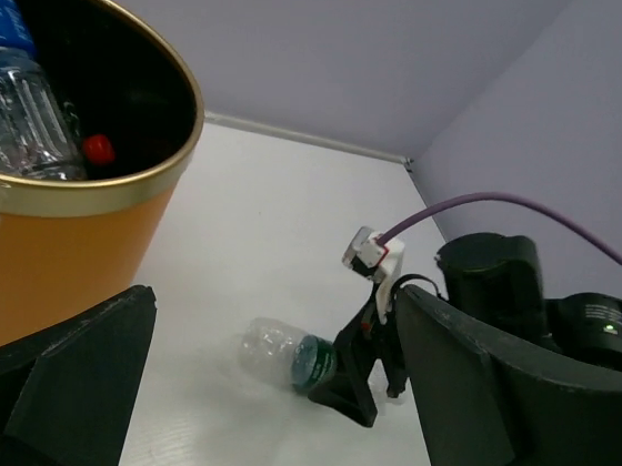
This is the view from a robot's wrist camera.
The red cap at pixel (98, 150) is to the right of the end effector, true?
no
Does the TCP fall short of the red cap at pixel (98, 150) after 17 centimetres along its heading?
yes
